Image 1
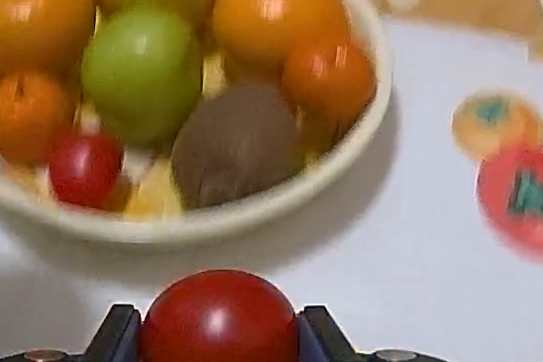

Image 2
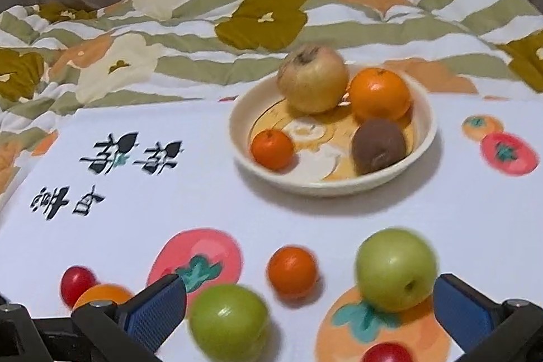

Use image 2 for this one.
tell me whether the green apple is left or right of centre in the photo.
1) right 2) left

1

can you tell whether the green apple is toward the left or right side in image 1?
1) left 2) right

1

